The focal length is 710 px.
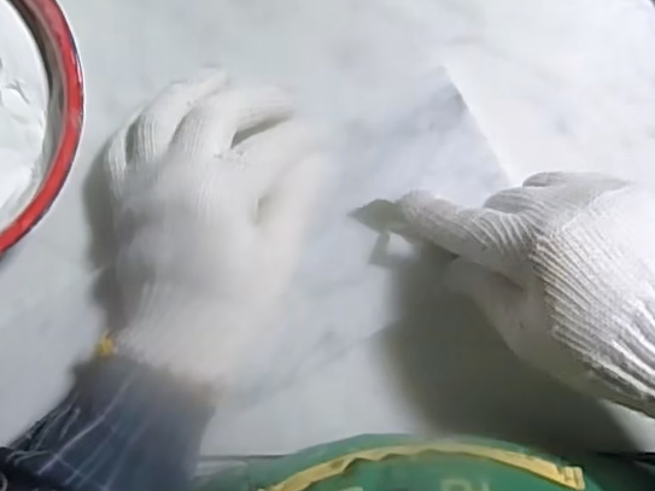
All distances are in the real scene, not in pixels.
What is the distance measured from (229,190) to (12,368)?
6.33 inches

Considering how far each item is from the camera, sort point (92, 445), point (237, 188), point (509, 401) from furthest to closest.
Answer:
1. point (509, 401)
2. point (237, 188)
3. point (92, 445)

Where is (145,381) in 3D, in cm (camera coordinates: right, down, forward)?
(-8.0, 6.0, 30.5)

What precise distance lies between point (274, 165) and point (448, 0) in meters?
0.13

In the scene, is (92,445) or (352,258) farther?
(352,258)

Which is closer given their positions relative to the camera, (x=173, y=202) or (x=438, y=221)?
(x=173, y=202)

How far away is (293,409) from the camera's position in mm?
377

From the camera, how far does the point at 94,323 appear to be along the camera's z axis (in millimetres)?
369

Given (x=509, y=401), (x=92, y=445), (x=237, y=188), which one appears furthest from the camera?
(x=509, y=401)

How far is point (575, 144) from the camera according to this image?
15.16 inches

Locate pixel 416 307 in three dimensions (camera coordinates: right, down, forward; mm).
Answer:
(43, 31, 364)

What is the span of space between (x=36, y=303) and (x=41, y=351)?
0.085ft

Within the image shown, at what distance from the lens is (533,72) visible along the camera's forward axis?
1.261 ft

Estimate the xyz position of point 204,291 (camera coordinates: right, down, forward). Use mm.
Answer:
(-55, 21, 314)

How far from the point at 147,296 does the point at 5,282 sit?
0.344 feet

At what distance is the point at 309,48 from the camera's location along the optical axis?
37.2 cm

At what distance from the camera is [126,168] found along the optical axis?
34.0 cm

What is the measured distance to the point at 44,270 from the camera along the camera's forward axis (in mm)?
366

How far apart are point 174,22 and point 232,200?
0.12 m

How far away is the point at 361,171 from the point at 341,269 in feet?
0.17

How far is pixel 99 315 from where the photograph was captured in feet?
1.21

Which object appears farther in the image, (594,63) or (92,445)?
(594,63)

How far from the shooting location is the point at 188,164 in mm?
316
